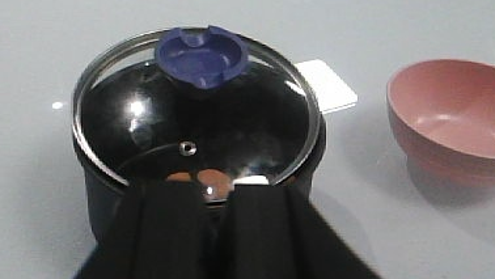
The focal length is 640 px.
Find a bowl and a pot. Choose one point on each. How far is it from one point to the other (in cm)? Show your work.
Bowl: pixel (474, 123), depth ≈ 55.5 cm
Pot: pixel (210, 93), depth ≈ 40.8 cm
Gap in the image plane ≈ 22.7 cm
Depth gap = 55.5 − 40.8 = 14.7 cm
Total distance = √(gap in the image plane² + depth gap²) = √(22.7² + 14.7²) = 27.0 cm
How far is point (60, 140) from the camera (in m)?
0.544
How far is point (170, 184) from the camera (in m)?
0.108
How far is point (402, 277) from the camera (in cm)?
44.1
